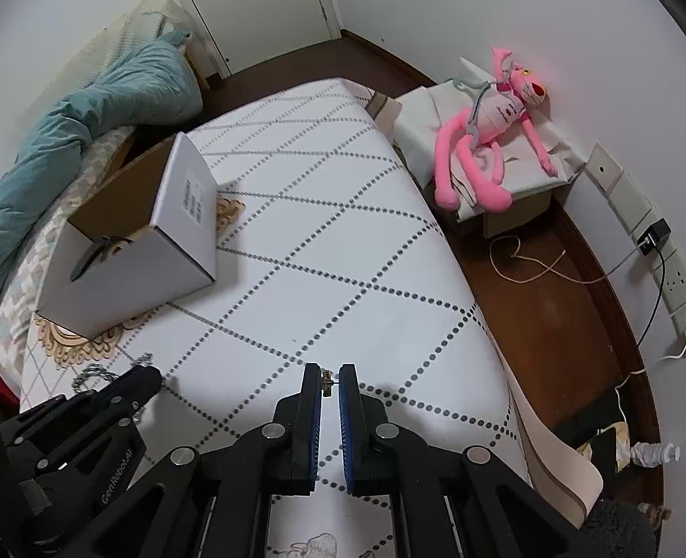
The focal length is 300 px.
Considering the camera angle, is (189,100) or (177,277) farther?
(189,100)

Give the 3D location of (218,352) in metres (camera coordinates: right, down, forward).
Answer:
(-0.083, 0.048, 0.179)

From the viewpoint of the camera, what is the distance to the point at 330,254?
0.647ft

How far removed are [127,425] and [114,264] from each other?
11.3 cm

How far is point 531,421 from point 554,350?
494mm

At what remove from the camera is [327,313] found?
177mm

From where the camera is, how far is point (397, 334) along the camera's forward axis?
0.533ft

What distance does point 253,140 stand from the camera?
0.961 ft

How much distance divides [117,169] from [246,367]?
0.91 metres

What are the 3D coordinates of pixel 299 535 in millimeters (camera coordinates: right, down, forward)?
(-22, 140, 116)

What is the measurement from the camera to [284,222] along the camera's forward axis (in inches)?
8.67

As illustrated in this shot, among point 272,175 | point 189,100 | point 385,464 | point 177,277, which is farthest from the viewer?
point 189,100

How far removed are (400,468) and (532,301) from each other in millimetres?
671

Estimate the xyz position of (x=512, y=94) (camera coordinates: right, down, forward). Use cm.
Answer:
(37.8, -41.4, 47.9)

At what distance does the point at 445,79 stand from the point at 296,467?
1.19 meters

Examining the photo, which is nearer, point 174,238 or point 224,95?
point 174,238

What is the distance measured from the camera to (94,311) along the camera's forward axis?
185 millimetres

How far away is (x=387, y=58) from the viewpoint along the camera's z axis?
4.073 feet

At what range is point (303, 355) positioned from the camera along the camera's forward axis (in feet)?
0.55

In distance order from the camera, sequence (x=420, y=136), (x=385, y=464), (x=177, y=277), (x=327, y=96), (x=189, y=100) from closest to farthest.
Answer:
1. (x=385, y=464)
2. (x=177, y=277)
3. (x=327, y=96)
4. (x=420, y=136)
5. (x=189, y=100)

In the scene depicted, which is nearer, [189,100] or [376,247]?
[376,247]

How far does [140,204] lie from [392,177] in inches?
9.73

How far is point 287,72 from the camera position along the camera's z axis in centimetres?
145.5
